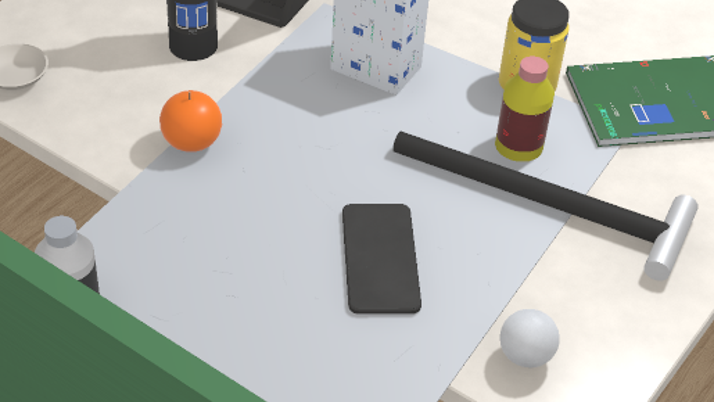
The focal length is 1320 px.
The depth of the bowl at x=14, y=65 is 158 centimetres.
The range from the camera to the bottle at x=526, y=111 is 145 centimetres.
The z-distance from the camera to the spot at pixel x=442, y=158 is 147 centimetres.
